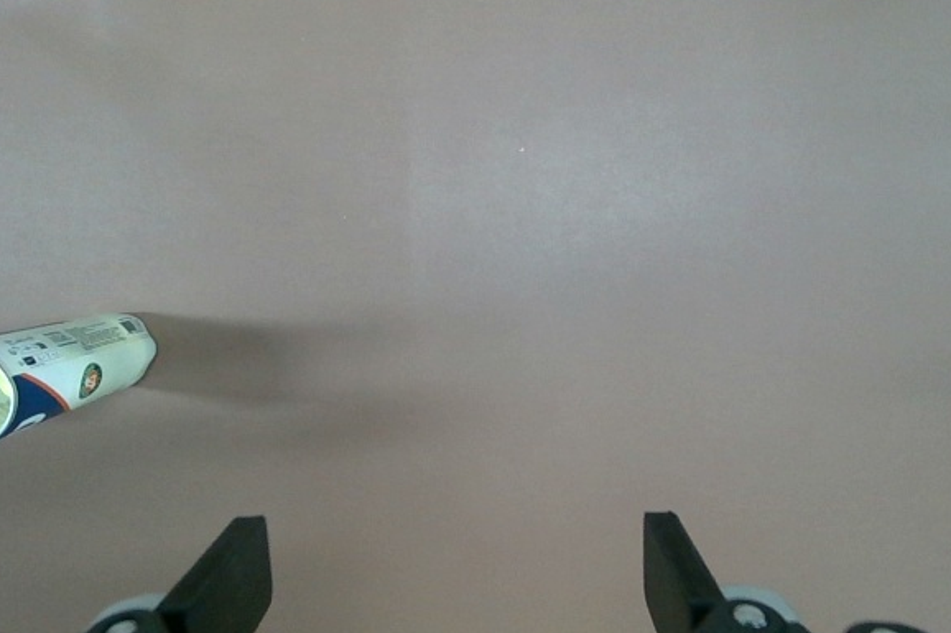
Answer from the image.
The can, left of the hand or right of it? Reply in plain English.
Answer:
Left, I think.
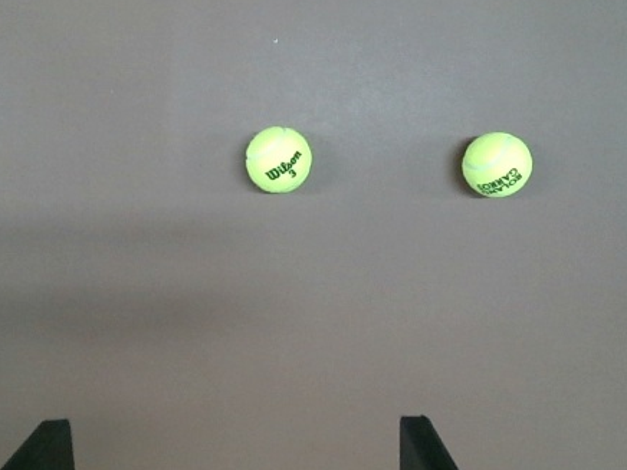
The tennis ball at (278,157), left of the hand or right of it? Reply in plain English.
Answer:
Right, I think.
